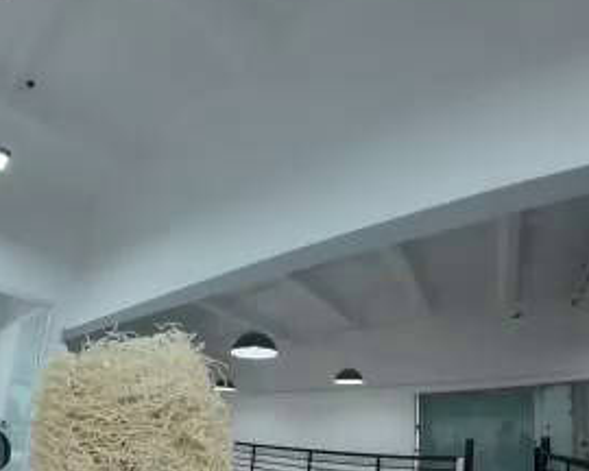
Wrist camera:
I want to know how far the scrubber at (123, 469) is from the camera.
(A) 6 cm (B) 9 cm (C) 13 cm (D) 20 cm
(A)
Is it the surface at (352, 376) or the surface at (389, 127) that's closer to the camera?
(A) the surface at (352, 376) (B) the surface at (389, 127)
(B)
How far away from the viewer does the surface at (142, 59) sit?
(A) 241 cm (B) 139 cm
(A)
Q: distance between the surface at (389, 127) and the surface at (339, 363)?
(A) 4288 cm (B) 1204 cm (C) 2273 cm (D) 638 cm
(D)
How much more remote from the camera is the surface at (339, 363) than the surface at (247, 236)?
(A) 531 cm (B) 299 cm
(A)
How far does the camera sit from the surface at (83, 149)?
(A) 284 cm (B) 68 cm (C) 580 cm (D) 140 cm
(A)
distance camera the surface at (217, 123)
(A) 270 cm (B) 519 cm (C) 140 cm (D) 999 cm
(A)
